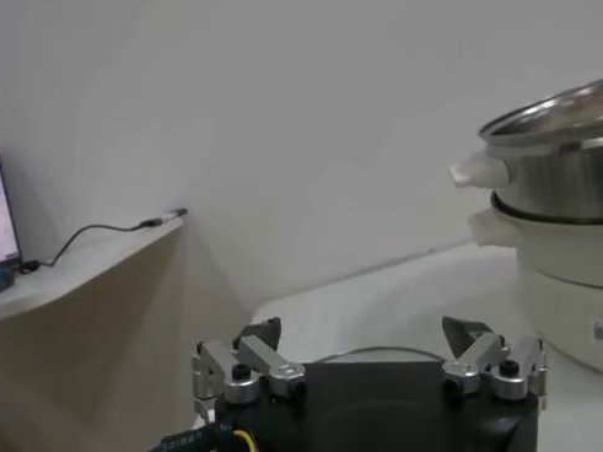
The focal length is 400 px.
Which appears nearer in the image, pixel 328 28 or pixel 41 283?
pixel 41 283

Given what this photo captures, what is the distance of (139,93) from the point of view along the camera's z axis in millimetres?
725

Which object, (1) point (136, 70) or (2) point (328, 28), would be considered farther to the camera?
(1) point (136, 70)

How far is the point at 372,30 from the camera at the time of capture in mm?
634

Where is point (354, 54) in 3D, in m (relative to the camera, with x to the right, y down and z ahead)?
(0.087, -0.277, 0.649)

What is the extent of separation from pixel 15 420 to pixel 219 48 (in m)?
0.953

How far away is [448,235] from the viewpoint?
27.99 inches

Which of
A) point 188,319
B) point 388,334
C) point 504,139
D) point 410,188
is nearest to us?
point 504,139

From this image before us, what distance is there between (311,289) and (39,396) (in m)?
0.681

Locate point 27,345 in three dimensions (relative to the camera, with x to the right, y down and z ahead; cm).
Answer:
(-58.4, 25.7, 91.9)

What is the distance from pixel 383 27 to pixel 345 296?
0.440 metres

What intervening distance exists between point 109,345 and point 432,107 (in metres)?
0.798

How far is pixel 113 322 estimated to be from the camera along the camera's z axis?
86.7 centimetres

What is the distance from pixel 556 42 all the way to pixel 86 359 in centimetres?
107.6

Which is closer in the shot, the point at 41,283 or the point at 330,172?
the point at 41,283

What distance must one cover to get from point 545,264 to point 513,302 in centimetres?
17.5

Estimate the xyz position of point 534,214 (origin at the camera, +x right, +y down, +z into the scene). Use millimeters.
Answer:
(191, -10, 311)

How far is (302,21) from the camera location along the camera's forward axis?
25.54 inches

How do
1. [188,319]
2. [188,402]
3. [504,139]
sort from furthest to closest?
1. [188,402]
2. [188,319]
3. [504,139]

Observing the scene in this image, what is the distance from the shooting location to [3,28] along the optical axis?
0.735 m

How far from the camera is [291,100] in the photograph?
0.685 m

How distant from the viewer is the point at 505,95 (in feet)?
2.051

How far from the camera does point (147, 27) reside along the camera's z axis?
2.274ft
